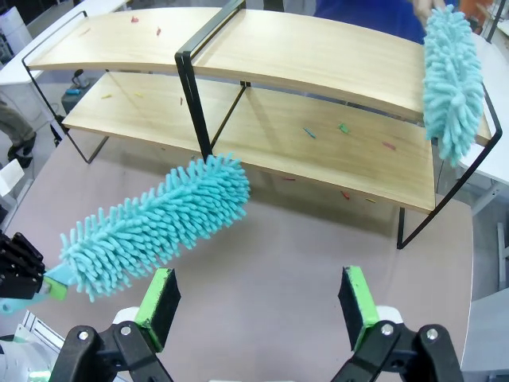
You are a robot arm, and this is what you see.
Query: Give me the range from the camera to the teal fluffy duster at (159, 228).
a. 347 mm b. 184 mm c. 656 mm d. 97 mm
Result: a. 347 mm
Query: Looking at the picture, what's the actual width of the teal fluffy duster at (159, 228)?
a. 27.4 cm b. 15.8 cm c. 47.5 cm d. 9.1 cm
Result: d. 9.1 cm
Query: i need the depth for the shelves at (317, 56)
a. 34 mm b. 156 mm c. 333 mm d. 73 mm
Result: c. 333 mm
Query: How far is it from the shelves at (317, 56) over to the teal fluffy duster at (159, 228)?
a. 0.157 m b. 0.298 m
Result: b. 0.298 m
